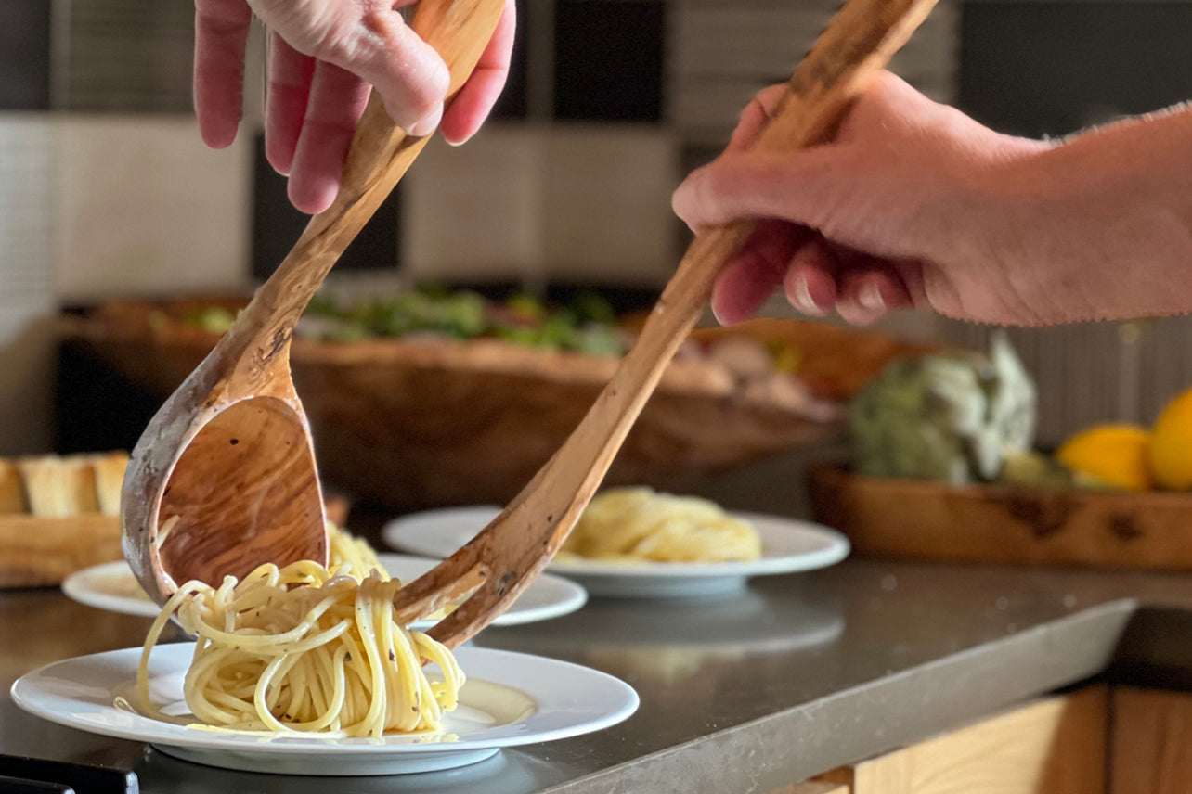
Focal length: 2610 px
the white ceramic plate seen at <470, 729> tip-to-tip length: 234 mm
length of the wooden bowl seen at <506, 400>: 505 mm
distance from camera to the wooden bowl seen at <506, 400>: 1558 mm
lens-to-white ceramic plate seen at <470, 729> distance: 1018 mm
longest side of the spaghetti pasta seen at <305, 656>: 122 mm
